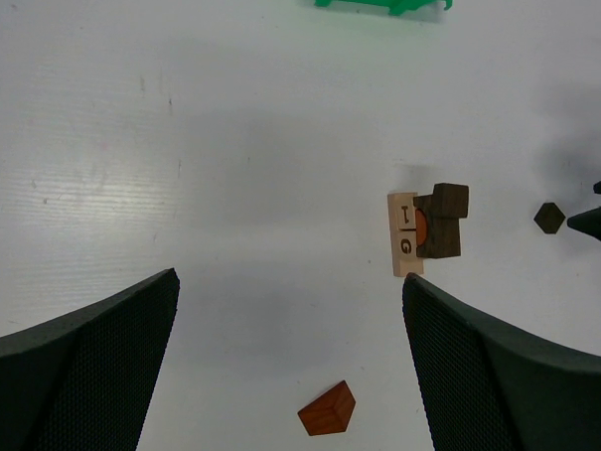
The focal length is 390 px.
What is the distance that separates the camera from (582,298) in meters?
0.518

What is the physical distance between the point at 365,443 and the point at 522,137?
1.351 ft

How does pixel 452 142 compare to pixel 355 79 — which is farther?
pixel 452 142

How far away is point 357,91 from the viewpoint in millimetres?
413

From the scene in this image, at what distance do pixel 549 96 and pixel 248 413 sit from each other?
0.534m

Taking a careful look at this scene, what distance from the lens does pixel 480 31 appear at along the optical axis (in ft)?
1.548

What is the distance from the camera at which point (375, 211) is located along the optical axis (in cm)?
41.6

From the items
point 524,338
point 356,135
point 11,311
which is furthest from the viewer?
point 356,135

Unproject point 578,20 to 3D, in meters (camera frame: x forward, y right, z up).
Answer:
(0.529, 0.382, 0.282)

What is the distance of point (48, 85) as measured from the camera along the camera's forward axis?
0.320m

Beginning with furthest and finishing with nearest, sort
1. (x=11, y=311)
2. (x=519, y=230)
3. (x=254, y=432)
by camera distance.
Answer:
1. (x=519, y=230)
2. (x=254, y=432)
3. (x=11, y=311)

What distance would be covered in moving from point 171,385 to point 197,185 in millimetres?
182

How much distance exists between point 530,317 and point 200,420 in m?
0.412

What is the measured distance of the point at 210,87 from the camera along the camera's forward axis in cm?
36.3

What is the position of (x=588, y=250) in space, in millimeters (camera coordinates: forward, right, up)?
(524, 395, -35)

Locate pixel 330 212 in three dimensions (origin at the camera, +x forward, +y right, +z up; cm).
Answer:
(39.9, 3.0, 1.4)

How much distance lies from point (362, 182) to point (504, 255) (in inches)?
8.37

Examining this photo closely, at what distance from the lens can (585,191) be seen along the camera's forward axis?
525 millimetres

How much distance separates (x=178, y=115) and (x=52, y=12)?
0.126 m

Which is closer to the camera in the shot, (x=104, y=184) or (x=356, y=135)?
(x=104, y=184)

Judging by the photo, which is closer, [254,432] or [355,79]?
[254,432]

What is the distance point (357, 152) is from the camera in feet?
1.349

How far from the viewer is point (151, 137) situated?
345 mm
